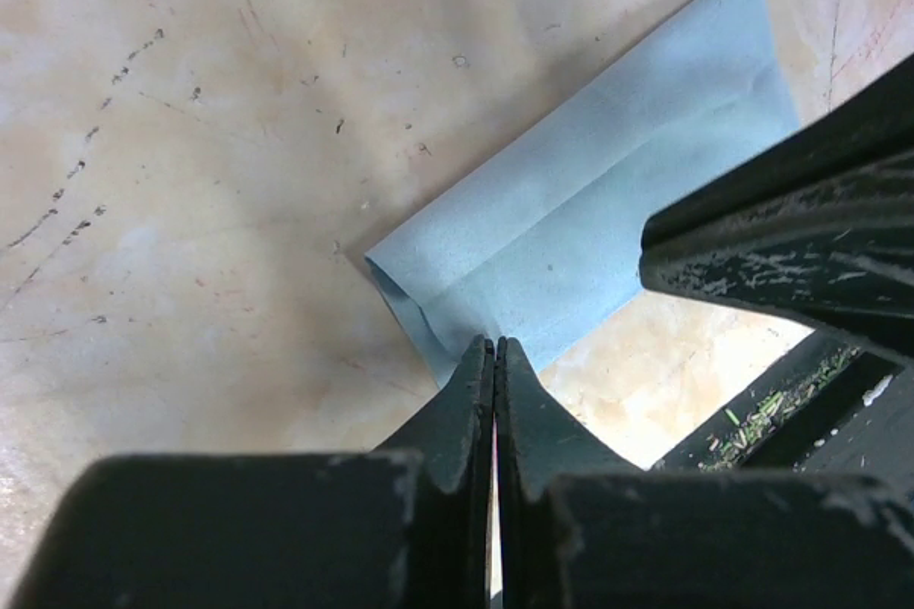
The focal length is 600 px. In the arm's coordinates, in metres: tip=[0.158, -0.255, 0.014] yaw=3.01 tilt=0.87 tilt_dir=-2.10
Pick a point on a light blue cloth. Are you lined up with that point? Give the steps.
Light blue cloth: pixel (527, 249)
Spot straight below the gripper: (488, 349)
Error right in the image ≈ 0.010 m
Error up in the image ≈ 0.025 m
Image right, in the arm's axes = (cos(yaw), sin(yaw)) = (cos(3.01), sin(3.01)) = (-0.991, 0.131)
Image up, in the arm's axes = (-sin(yaw), cos(yaw)) = (-0.131, -0.991)
Move = error right * image right + error up * image up = 0.010 * (-0.991, 0.131) + 0.025 * (-0.131, -0.991) = (-0.013, -0.023) m
New position = tip + move = (0.158, -0.255) + (-0.013, -0.023) = (0.145, -0.278) m
Length of the move = sqrt((-0.013)^2 + (-0.023)^2) = 0.026 m
Lined up (within 0.02 m)? 0.026 >= 0.02, so no
